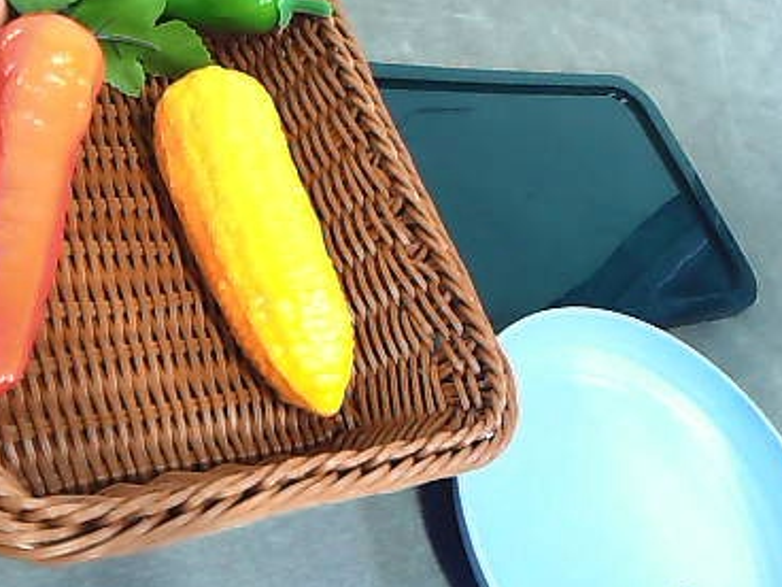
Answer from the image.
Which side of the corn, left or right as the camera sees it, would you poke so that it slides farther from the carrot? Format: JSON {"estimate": "left"}
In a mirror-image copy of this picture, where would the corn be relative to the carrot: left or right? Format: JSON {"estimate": "left"}
